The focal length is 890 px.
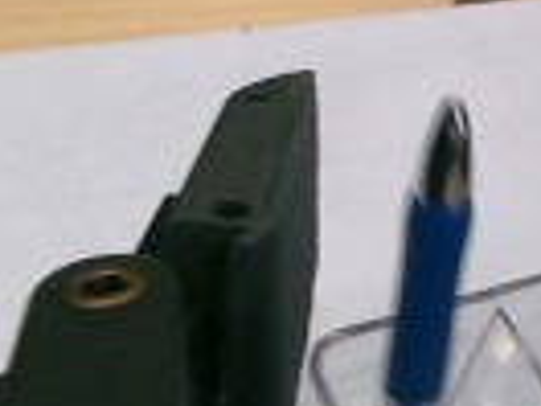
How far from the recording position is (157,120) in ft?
1.104

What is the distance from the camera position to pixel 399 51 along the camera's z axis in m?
0.382

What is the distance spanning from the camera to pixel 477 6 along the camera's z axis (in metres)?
0.411

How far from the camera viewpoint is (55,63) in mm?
349

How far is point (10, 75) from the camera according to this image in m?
0.342

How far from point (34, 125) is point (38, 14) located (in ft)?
0.299

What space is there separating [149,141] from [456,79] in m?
0.134

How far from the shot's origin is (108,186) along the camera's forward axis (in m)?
0.313

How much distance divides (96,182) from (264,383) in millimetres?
240

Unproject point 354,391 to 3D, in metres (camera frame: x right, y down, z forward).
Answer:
(0.015, 0.034, 0.161)

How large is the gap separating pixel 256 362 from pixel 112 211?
0.232 metres

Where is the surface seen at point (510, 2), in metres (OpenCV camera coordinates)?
(0.117, -0.098, 0.420)

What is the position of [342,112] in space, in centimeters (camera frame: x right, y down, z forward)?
(2.9, -3.6, 35.1)

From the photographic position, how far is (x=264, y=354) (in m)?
0.080

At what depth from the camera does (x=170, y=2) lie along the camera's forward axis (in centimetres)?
41.7

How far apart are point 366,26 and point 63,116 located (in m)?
0.138

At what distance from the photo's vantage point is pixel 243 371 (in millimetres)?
80

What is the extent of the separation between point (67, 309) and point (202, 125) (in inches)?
10.52
